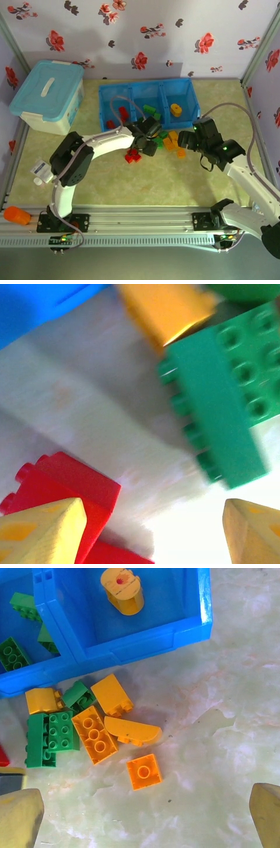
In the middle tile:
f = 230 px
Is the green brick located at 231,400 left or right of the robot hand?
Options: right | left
right
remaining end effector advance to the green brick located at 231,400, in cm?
1.5 cm
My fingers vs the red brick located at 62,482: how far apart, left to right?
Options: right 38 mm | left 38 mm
left 38 mm
